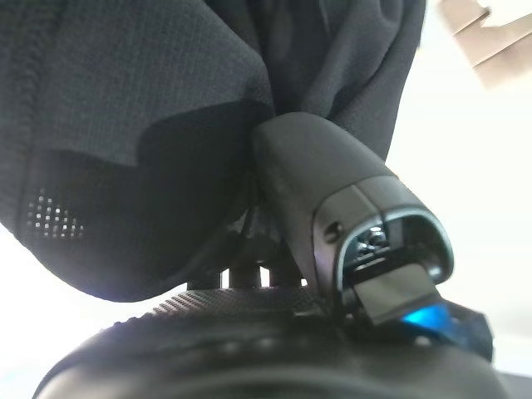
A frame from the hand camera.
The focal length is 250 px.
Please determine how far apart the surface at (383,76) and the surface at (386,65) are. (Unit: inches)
Approx. 0.2 inches
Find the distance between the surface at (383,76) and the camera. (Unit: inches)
Approx. 4.5 inches
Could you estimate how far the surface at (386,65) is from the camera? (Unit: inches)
Approx. 4.5 inches
